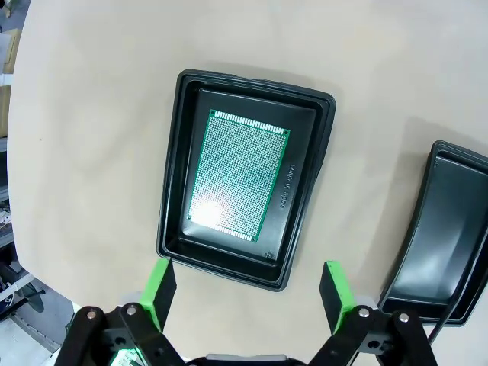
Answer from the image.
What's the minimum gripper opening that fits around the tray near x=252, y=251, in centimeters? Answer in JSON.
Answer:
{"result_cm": 13}
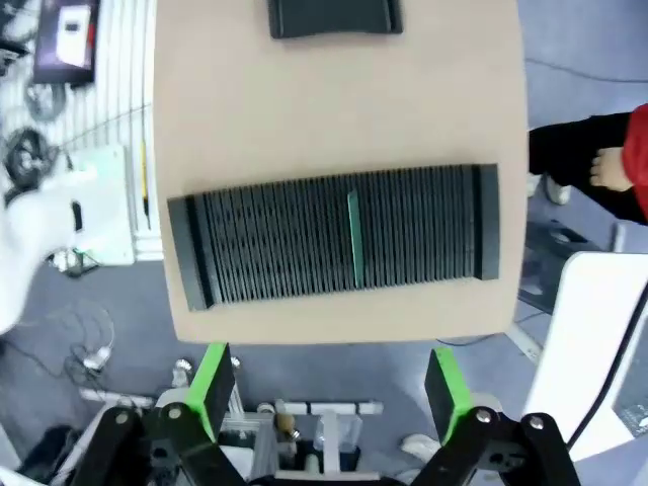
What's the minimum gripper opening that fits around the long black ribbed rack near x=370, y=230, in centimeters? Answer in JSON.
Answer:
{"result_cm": 17}
